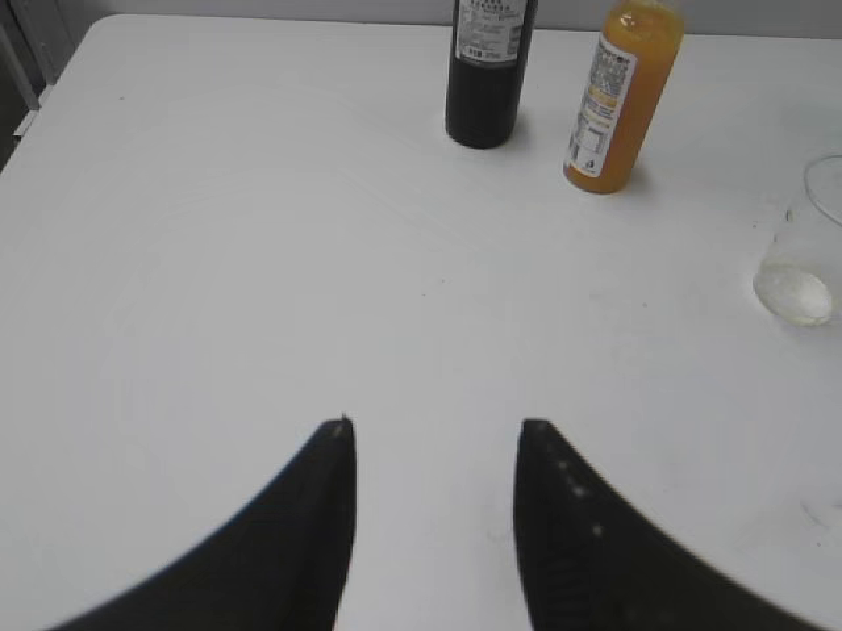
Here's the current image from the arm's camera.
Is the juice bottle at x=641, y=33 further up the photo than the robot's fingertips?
yes

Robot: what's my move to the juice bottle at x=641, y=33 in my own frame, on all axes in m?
right: 0.135 m, up: 0.085 m and forward: 0.352 m

